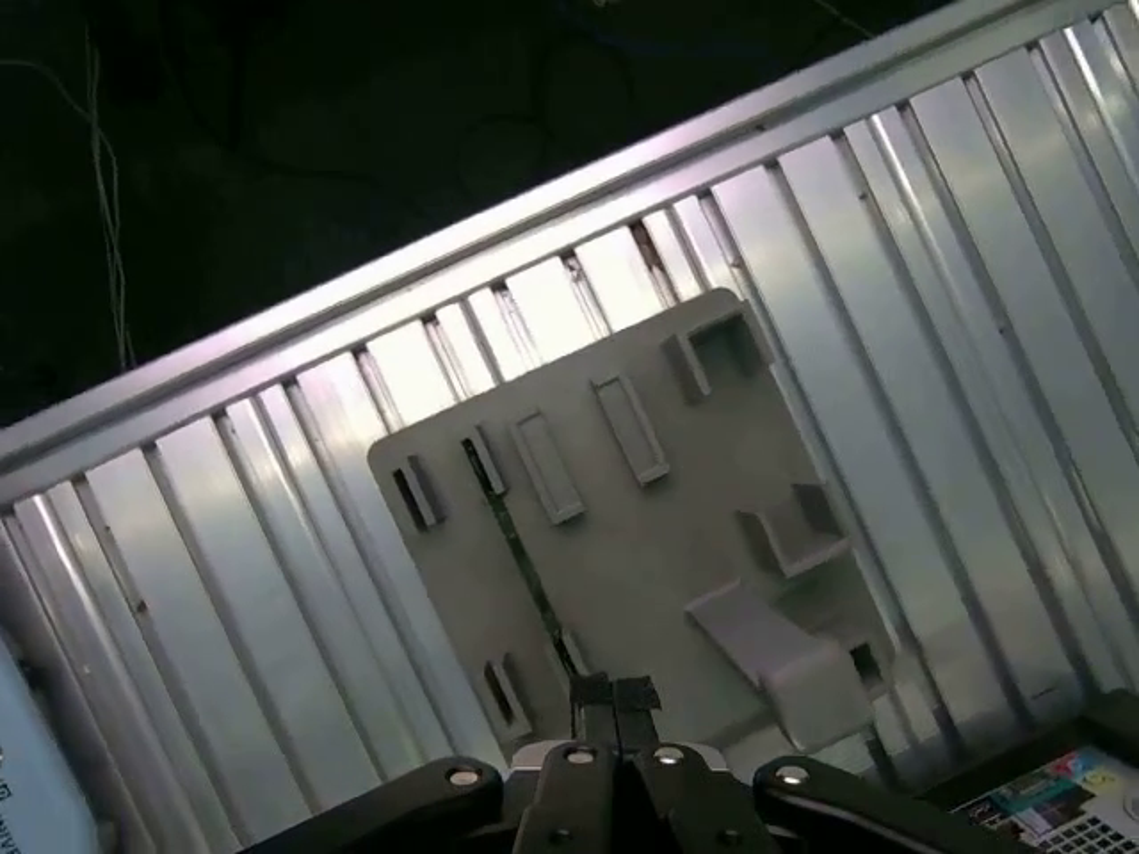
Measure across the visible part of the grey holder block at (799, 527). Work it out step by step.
Actual span ≈ 4.2 cm
Opposite edges: (752, 549), (831, 513)
Span in pixels = √((831 - 752)² + (549 - 513)²) = 87 px
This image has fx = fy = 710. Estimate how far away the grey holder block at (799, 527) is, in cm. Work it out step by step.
Distance from the camera = focal length × actual span / span in pixels = 710 × 4.2 / 87 = 34.3 cm
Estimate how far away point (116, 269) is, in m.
1.179
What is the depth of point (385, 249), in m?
1.180
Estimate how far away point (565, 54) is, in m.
1.186
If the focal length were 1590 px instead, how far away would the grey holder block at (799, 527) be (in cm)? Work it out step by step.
Distance from the camera = focal length × actual span / span in pixels = 1590 × 4.2 / 87 = 76.8 cm
